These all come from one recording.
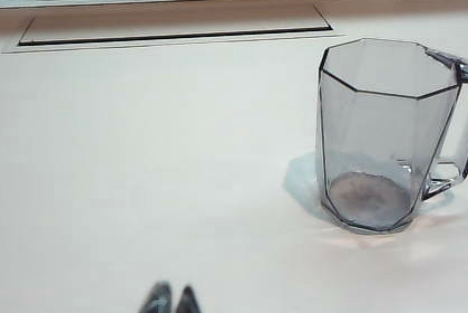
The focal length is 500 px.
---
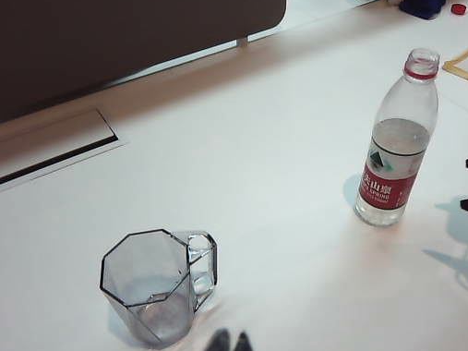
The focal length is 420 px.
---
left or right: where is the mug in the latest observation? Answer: left
